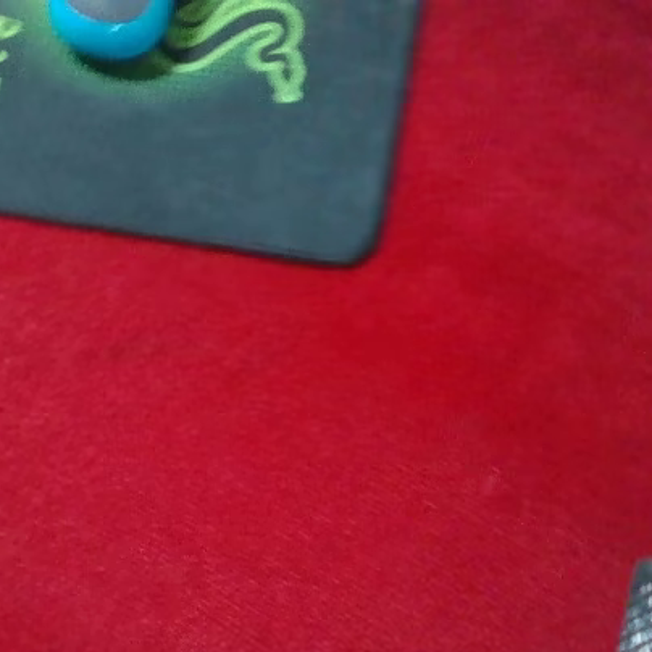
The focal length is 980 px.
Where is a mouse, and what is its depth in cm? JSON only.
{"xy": [115, 31], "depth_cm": 42.4}
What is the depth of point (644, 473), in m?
0.388
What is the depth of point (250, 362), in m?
0.412
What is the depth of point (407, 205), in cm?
42.4
